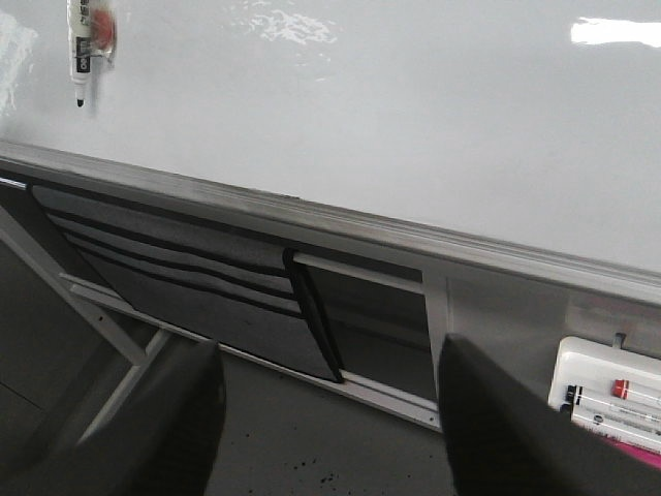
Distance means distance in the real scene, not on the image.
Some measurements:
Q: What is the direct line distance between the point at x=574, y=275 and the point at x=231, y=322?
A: 19.2 in or so.
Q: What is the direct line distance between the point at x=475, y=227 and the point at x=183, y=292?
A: 18.1 in or so.
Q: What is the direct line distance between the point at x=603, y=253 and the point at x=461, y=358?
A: 8.6 in or so.
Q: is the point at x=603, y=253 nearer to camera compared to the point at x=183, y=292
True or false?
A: true
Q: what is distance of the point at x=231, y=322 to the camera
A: It's about 26.8 in away.
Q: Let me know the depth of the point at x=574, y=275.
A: Roughly 11.4 in.
